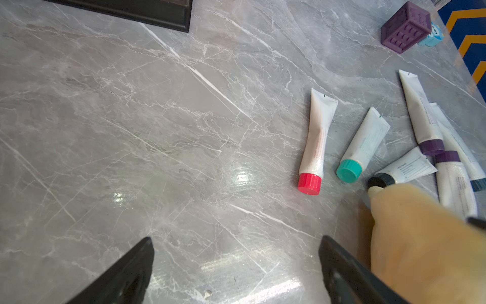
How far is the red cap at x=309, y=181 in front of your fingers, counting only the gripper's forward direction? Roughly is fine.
Approx. 11 cm.

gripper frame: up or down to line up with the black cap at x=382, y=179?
The gripper should go down.

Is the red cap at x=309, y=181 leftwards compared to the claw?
No.

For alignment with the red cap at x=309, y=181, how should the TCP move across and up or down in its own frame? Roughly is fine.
Go 9 cm right and 4 cm down.

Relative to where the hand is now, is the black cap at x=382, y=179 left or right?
Should be right.

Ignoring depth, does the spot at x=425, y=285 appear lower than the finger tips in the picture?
Yes.

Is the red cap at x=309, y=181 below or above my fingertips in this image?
In the image, the red cap at x=309, y=181 is above the fingertips.

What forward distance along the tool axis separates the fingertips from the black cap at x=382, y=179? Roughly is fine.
Approximately 14 cm.

